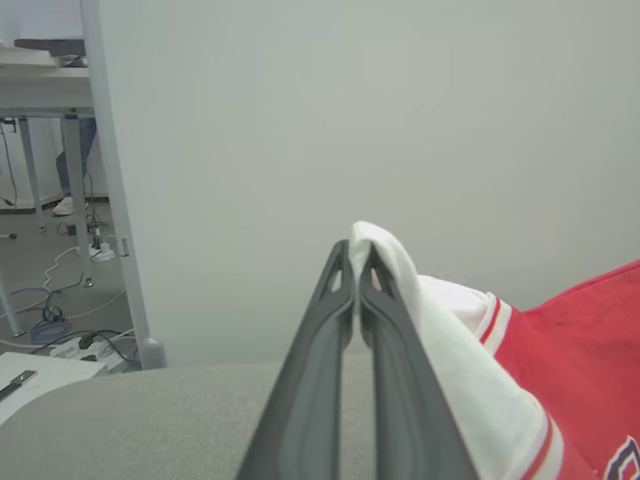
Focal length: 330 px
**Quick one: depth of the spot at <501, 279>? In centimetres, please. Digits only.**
67.2

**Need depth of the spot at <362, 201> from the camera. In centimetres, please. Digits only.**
60.5

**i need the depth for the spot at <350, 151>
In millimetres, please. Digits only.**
574

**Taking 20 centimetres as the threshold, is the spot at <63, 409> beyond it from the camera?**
Yes

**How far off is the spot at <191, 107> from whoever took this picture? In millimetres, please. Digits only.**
544

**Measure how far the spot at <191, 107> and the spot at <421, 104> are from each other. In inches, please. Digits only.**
15.4

